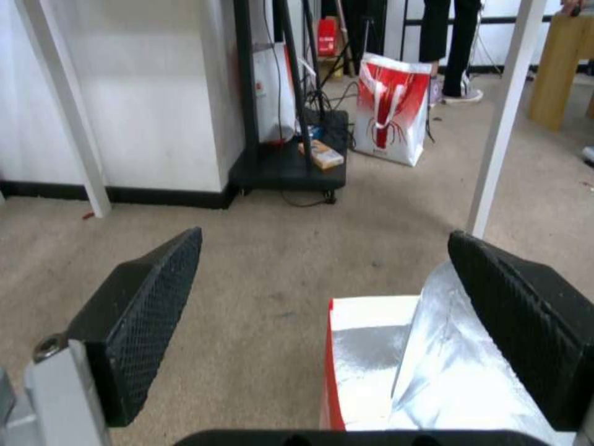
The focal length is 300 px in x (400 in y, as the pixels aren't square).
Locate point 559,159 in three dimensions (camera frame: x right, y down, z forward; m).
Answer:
(1.118, -0.216, 1.256)

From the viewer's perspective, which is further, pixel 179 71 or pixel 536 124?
pixel 536 124

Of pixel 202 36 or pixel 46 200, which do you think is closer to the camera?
pixel 202 36

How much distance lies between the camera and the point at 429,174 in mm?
1179

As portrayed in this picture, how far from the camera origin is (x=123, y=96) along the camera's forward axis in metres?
0.922

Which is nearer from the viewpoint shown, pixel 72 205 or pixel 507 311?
pixel 507 311

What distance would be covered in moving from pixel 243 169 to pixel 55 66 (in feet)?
1.880

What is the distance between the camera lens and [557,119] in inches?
58.51

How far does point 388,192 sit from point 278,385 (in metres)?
0.711

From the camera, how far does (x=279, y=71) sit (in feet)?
3.452

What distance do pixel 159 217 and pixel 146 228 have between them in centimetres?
5.7

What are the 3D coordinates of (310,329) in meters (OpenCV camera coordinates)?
(0.029, 0.169, 0.654)

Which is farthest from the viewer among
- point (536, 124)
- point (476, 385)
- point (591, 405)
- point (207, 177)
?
point (536, 124)

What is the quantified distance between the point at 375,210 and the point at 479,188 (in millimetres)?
309

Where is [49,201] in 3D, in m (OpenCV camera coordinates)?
(-0.926, -0.073, 1.110)

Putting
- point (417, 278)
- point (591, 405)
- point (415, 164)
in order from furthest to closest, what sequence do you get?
1. point (415, 164)
2. point (417, 278)
3. point (591, 405)

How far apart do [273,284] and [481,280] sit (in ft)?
2.225

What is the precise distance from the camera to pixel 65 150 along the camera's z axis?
1036 mm

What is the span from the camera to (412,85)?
44.29 inches

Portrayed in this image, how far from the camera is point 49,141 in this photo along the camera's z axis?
3.383 ft

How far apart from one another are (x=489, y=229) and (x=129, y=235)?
1.109 meters

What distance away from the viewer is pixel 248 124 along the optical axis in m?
1.016

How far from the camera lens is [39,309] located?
2.373 ft
